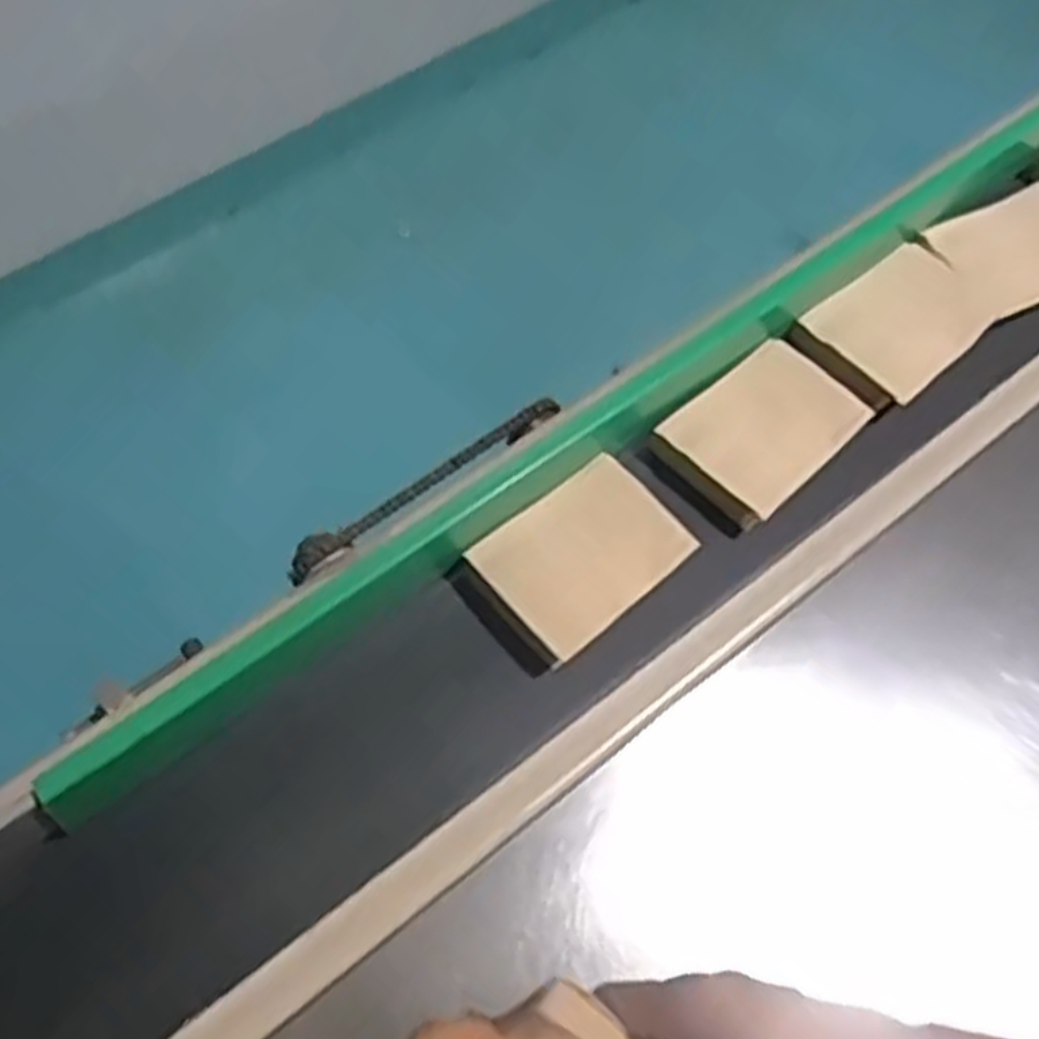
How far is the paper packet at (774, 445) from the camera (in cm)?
57.4
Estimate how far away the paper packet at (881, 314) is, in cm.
61.6
